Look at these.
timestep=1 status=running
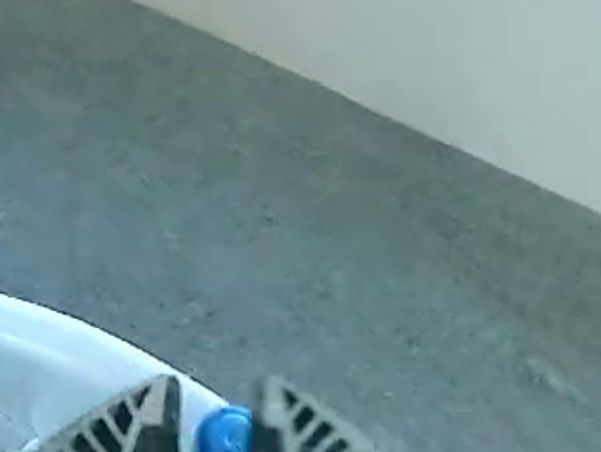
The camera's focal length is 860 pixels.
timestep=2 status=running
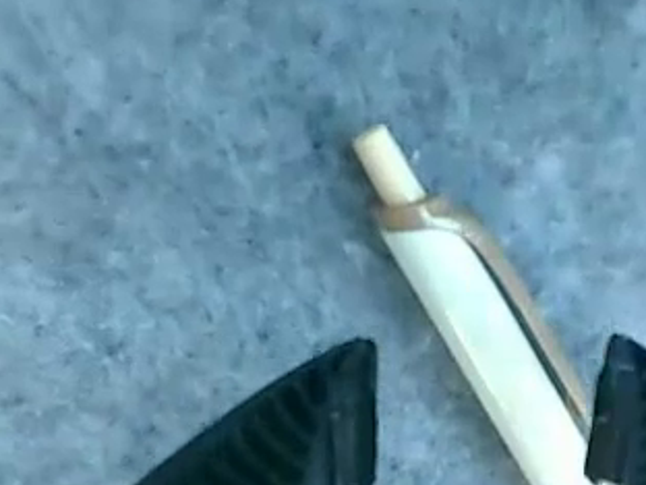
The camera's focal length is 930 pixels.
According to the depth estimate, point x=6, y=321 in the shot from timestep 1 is 197 millimetres from the camera.
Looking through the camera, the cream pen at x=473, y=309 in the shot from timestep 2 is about 132 millimetres away.
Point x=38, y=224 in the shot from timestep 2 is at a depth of 143 millimetres.
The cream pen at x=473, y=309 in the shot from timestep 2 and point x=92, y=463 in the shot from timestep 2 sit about 66 millimetres from each other.
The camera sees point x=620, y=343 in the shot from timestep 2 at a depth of 134 millimetres.
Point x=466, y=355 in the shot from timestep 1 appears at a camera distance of 433 millimetres.
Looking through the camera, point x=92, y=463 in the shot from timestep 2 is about 155 millimetres away.
